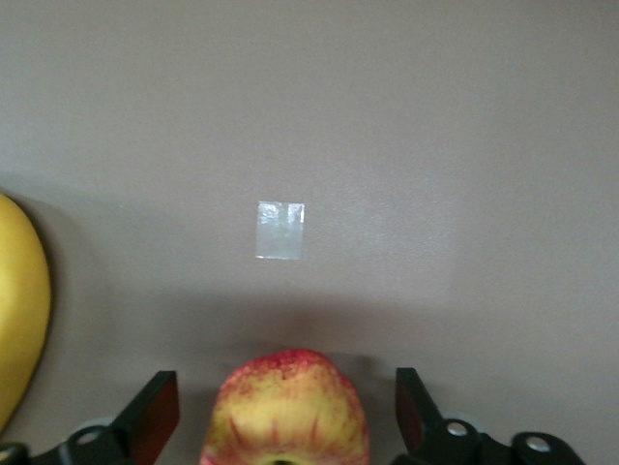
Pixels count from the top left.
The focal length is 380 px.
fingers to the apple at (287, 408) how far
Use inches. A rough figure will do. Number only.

1

